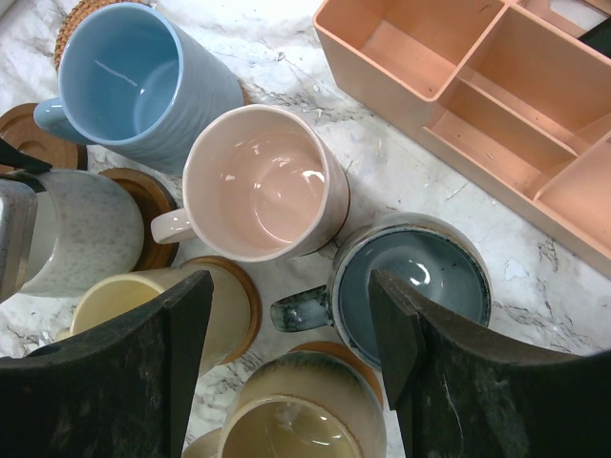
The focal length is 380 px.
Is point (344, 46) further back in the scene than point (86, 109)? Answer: No.
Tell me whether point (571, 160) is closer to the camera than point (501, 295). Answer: Yes.
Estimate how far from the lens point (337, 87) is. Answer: Roughly 0.295m from the viewpoint.
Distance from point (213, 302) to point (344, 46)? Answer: Straight line: 0.174m.
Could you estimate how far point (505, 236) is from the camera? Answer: About 0.268m from the camera.
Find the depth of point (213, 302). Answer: 0.245m from the camera.
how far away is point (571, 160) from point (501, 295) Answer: About 0.105m.
